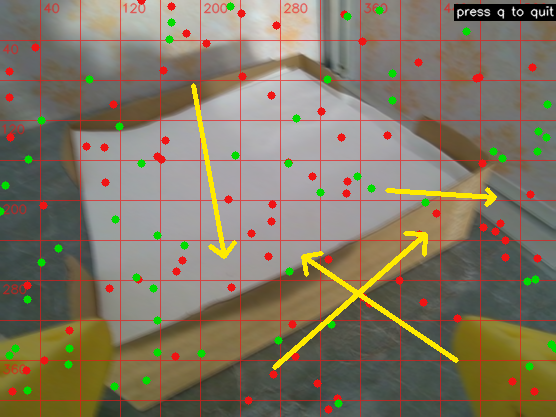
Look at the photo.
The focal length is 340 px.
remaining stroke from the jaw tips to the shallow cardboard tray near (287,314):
5.4 cm
